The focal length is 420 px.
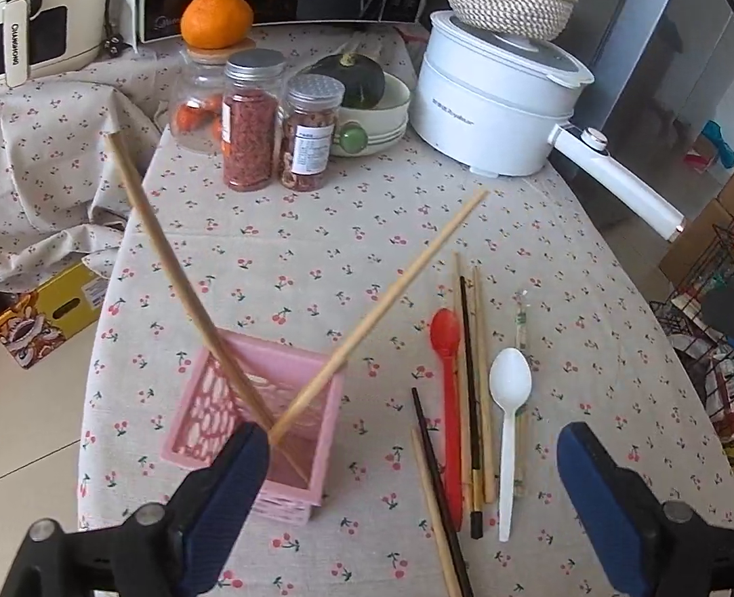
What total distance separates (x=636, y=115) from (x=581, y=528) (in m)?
0.724

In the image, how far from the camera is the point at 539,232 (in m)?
0.489

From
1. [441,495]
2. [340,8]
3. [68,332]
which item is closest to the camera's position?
[441,495]

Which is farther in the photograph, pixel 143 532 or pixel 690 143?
pixel 690 143

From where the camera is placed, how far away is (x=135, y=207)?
16.7 cm

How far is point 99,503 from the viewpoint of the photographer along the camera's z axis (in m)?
0.218

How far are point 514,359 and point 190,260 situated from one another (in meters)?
0.302

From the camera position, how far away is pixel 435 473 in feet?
0.903

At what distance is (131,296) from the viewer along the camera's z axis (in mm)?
327

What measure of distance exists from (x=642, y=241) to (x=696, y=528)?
1.346m

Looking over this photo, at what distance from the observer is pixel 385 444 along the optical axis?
290 millimetres

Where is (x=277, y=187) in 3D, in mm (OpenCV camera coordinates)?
(-101, -124, 449)

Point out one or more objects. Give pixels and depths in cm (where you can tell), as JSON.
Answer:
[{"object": "cherry-print tablecloth", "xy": [320, 596], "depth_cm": 21.1}, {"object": "white spoon", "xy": [510, 413], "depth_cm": 30.8}, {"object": "squash", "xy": [354, 83]}, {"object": "orange", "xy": [217, 19], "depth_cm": 35.6}, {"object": "pink perforated basket", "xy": [205, 393], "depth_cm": 20.3}, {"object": "dark chopstick", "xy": [453, 543], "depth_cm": 24.0}]

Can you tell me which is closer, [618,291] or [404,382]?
[404,382]

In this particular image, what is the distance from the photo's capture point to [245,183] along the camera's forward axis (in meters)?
0.429

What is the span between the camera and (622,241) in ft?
3.502

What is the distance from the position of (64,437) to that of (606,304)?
0.799m

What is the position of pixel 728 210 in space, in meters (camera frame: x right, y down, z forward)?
(0.973, -0.259, 0.802)
